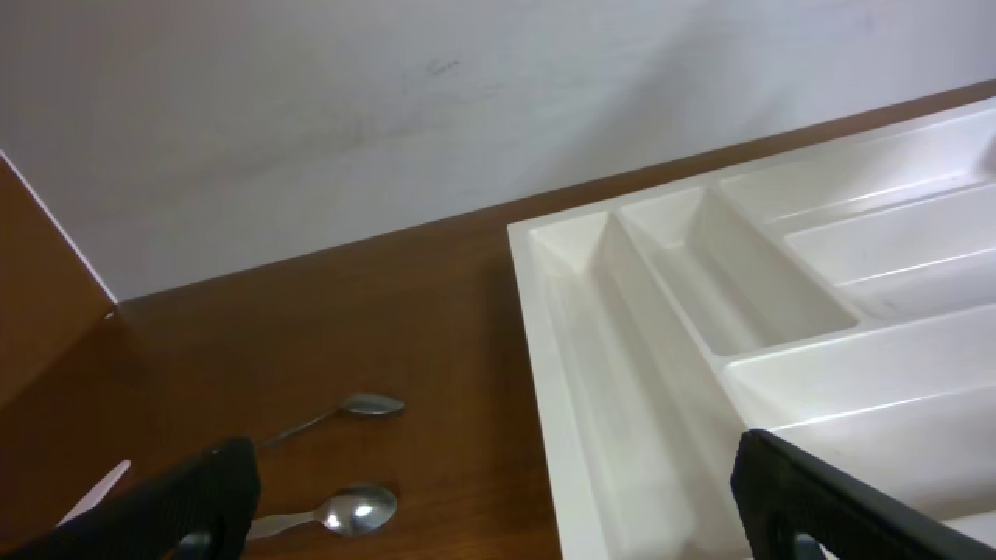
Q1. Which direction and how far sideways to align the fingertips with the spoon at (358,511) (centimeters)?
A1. left by 7.9

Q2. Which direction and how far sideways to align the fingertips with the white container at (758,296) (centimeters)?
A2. right by 18.3

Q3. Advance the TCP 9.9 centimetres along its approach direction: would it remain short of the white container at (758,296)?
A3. Yes

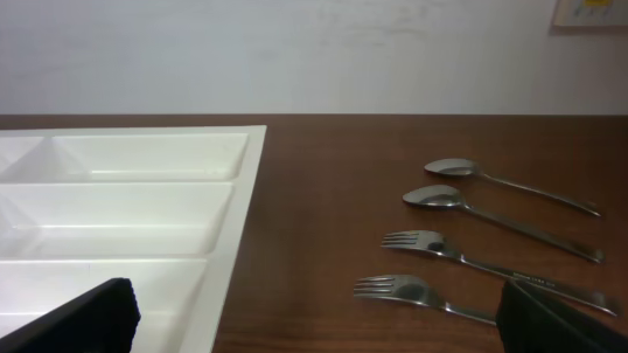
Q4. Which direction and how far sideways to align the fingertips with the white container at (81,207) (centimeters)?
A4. left by 23.6

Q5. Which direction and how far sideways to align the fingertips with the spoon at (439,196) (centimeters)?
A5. right by 13.3

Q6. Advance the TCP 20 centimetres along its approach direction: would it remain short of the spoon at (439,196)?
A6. Yes

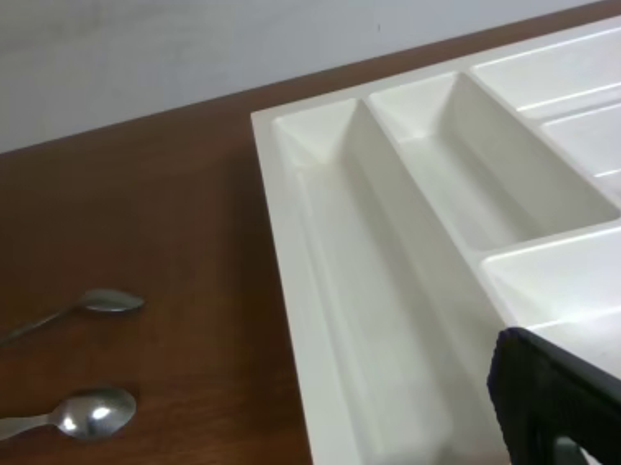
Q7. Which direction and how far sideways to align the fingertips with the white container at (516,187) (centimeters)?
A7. right by 18.3

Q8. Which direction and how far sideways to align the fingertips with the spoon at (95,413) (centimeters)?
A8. left by 7.9

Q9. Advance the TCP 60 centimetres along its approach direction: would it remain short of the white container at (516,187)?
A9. No

